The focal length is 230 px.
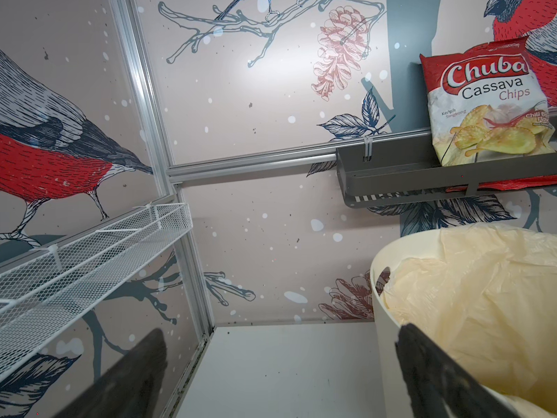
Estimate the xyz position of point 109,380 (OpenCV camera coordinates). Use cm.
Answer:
(-4.9, 4.6, 6.8)

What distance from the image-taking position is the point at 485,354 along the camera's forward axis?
0.36 meters

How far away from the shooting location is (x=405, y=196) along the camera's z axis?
1.353 feet

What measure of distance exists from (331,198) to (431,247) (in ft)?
0.87

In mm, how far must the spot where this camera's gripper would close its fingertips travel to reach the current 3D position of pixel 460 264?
352

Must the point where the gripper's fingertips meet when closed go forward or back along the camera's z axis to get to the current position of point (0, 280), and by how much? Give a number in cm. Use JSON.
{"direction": "forward", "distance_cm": 15.2}

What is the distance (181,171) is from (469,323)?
1.945ft

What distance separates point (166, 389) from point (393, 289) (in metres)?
0.54

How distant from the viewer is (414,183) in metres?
0.38

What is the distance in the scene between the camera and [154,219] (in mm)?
486

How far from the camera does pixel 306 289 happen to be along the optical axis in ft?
2.12

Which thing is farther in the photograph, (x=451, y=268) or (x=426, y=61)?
(x=426, y=61)

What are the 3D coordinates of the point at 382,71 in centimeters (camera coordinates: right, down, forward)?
(22.2, -27.4, 49.6)

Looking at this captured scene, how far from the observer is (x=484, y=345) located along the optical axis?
13.98 inches

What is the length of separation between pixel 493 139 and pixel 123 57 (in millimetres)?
718

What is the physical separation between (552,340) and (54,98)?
74.7 centimetres

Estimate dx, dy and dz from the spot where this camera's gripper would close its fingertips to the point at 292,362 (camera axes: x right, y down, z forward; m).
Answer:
(0.032, 0.268, 0.431)

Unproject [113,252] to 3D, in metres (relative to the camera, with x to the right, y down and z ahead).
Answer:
(-0.269, 0.066, 0.383)

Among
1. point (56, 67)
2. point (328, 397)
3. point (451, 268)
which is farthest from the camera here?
point (328, 397)

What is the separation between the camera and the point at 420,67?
487 mm

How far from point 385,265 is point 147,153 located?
0.54 metres

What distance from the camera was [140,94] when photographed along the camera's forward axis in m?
0.52

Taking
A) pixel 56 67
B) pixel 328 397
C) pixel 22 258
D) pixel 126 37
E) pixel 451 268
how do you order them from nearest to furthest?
pixel 22 258
pixel 451 268
pixel 56 67
pixel 328 397
pixel 126 37

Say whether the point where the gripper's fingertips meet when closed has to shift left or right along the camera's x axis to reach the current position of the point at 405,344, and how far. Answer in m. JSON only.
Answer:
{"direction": "right", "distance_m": 0.049}

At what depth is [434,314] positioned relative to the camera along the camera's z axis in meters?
0.34

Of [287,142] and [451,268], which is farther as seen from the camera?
[287,142]

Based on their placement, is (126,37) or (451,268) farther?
(126,37)
